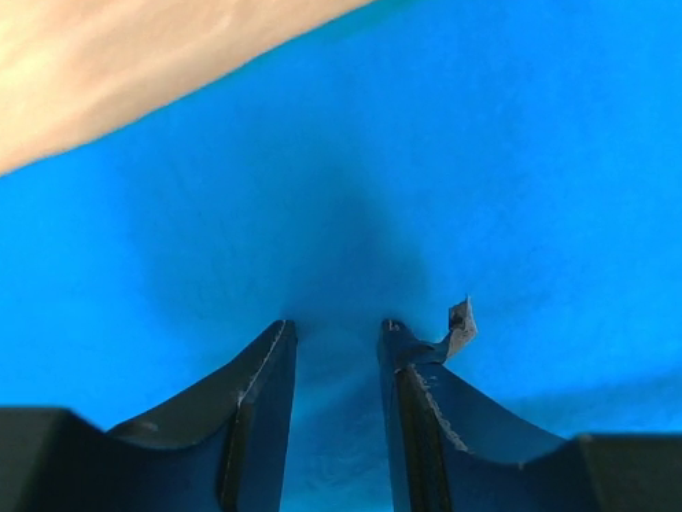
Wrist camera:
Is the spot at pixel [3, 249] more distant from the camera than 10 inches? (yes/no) no
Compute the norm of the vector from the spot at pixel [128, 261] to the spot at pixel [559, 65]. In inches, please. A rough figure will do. They're about 5 inches apart.
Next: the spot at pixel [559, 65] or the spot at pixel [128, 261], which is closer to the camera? The spot at pixel [559, 65] is closer to the camera.
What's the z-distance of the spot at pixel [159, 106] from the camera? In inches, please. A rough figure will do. Approximately 6 inches.
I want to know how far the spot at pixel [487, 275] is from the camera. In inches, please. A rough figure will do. It's 6 inches away.
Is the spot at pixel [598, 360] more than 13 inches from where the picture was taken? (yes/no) no
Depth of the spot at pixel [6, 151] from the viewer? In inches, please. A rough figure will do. It's 6 inches away.
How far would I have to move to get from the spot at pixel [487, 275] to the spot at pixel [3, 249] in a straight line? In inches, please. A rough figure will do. Approximately 6 inches.
